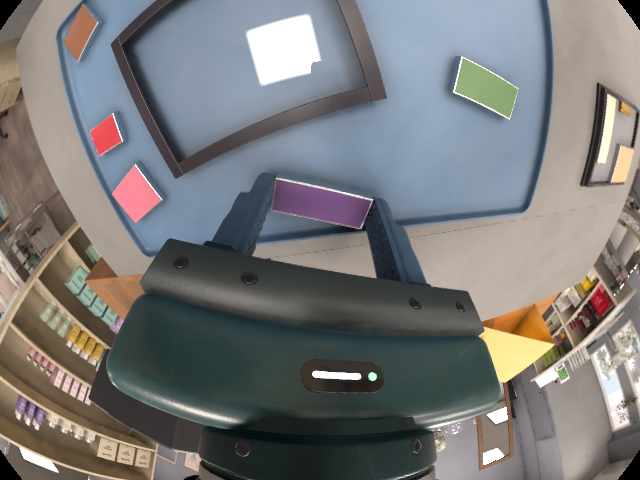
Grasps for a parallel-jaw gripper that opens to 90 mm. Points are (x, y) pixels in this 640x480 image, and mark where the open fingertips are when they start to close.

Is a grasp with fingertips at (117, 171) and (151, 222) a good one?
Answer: Yes

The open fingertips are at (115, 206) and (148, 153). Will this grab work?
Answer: No

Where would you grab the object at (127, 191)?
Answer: [[118, 166], [158, 219]]

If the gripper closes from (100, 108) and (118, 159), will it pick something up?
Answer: Yes

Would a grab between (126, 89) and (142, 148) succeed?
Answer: No

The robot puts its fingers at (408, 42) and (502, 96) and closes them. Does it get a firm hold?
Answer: No

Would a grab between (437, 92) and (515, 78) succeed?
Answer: Yes

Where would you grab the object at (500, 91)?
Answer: [[473, 120], [489, 56]]

